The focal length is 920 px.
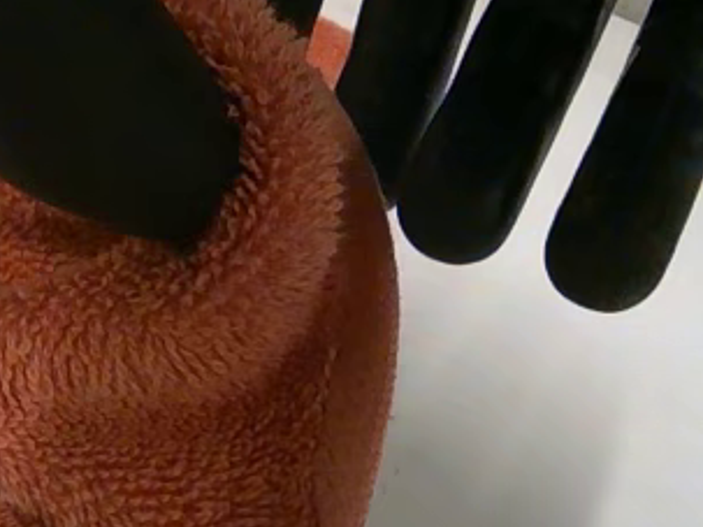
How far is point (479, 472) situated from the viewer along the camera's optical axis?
0.198 m

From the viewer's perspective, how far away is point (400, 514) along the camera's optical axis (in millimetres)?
182

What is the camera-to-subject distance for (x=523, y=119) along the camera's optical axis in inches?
4.83

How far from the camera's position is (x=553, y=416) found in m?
0.222

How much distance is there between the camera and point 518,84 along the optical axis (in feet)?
0.402

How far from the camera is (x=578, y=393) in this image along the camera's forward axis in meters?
0.234

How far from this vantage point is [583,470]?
0.689ft

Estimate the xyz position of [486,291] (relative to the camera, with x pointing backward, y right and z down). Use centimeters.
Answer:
(-25.5, 3.7, 0.8)

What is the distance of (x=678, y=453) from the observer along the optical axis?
22.7 centimetres

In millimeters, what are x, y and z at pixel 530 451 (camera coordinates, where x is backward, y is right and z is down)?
(-209, 41, 43)

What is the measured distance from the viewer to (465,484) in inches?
7.64

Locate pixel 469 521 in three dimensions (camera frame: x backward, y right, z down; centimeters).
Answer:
(-18.6, 2.4, 5.2)
